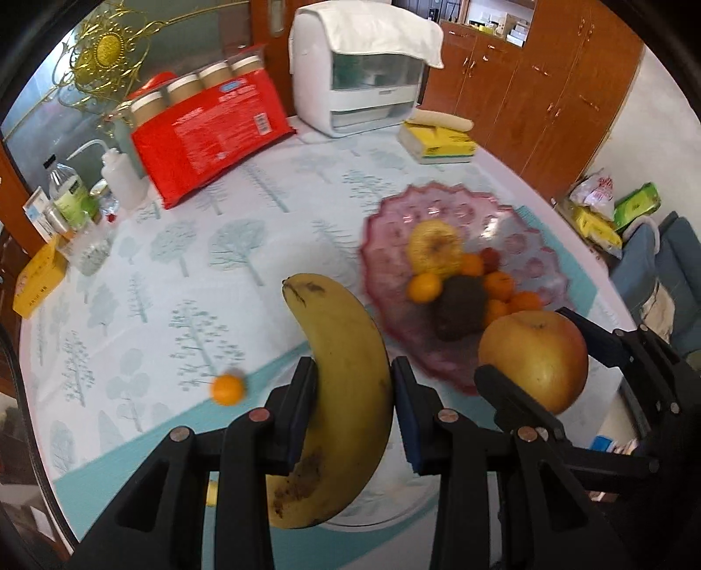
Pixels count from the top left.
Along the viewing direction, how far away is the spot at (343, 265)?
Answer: 337 millimeters
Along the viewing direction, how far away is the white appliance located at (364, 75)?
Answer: 381 millimeters
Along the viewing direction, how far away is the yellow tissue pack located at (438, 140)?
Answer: 425 millimeters
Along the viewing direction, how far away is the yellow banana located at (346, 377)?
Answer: 105 millimeters
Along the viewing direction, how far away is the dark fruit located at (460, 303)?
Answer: 259 millimeters
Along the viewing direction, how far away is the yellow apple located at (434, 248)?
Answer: 278 millimeters
